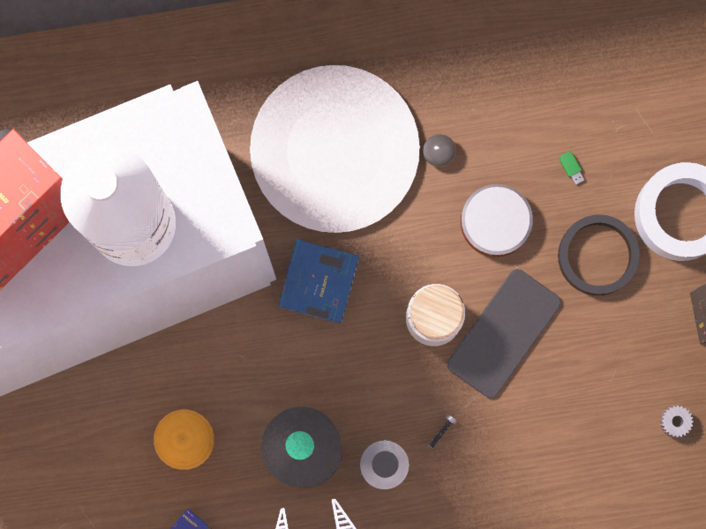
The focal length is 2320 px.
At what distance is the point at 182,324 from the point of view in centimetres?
278.7

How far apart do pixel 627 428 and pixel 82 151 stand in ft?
2.607

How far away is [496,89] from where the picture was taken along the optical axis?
9.239 feet

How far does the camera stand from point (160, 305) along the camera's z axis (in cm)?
252.6

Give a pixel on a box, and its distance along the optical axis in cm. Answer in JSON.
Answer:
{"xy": [319, 281], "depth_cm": 276.5}

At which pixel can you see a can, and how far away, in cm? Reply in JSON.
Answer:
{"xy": [496, 220], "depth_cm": 276.5}

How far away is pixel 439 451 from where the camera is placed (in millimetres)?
2773

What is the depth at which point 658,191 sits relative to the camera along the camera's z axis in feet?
9.040

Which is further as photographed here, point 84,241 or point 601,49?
point 601,49

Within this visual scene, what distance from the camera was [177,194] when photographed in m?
2.356

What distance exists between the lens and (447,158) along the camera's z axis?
109.20 inches

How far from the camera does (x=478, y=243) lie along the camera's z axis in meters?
2.762

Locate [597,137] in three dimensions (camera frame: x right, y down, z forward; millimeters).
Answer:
(296, -153, 2810)

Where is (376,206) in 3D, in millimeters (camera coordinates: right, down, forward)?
(28, -69, 2787)

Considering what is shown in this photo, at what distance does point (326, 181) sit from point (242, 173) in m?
0.103

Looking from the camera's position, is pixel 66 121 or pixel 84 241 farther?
pixel 66 121

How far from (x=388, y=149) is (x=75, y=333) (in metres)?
0.524

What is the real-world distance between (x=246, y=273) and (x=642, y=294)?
0.517 m
